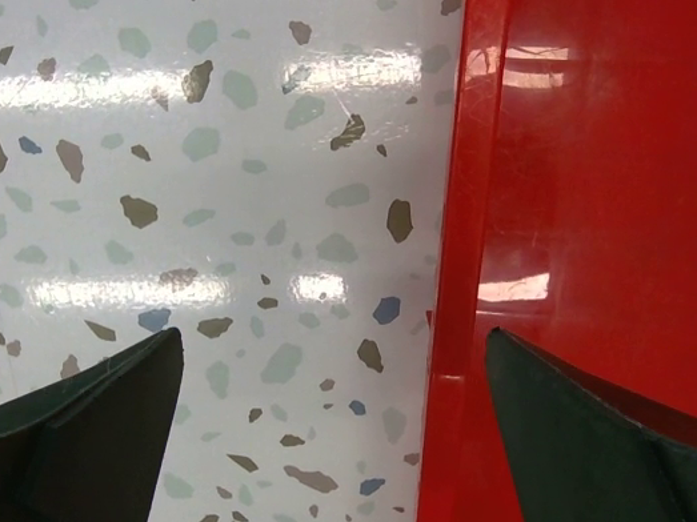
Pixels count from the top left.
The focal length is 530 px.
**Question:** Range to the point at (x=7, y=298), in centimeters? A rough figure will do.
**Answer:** 27

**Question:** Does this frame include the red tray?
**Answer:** yep

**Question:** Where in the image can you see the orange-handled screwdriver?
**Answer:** not visible

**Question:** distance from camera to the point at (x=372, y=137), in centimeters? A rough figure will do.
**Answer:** 24

